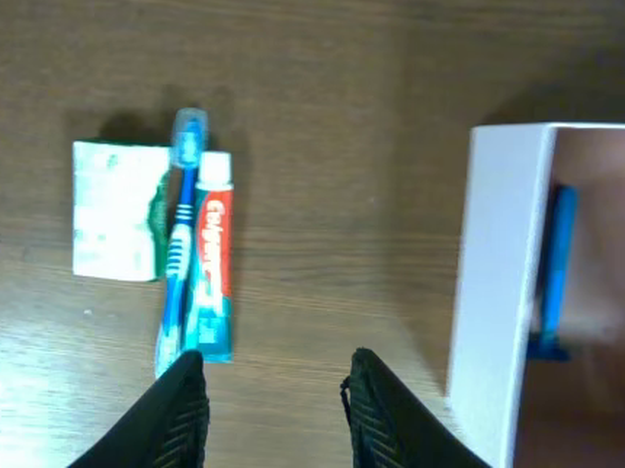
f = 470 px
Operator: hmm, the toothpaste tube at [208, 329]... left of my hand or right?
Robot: From what I can see, left.
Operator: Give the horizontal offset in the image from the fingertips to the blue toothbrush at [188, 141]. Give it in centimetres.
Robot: 5.7 centimetres to the left, more or less.
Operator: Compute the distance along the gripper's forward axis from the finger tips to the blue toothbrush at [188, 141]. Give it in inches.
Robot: Looks like 8.1 inches.
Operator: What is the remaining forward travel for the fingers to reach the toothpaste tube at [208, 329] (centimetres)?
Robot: Approximately 17.3 centimetres.
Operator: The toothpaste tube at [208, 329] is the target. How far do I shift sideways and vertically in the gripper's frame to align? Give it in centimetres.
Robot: Shift 4.9 centimetres to the left and 13.6 centimetres down.
